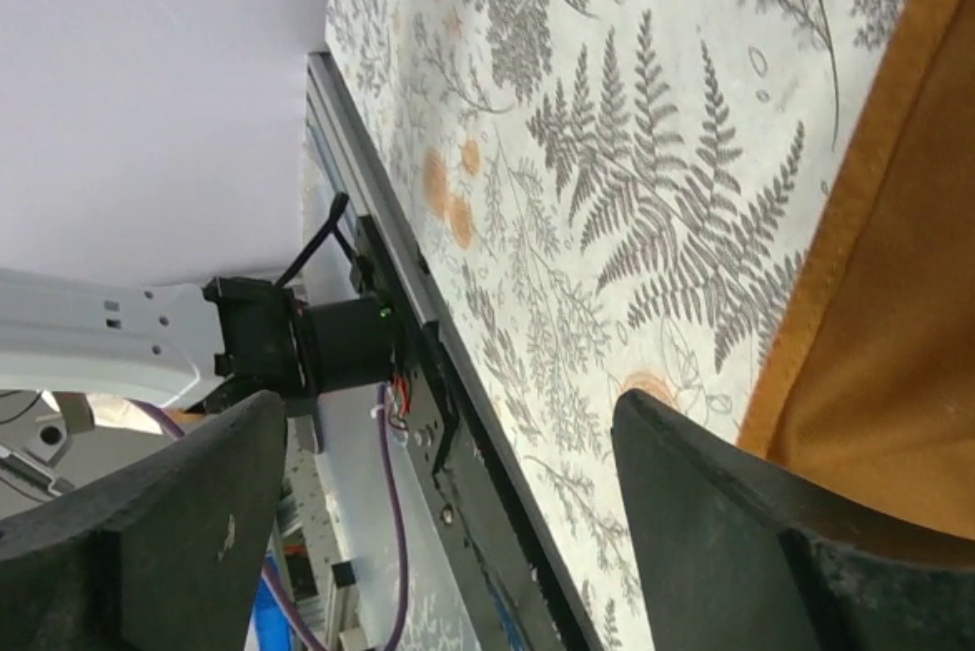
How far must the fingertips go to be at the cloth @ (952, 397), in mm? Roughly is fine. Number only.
104
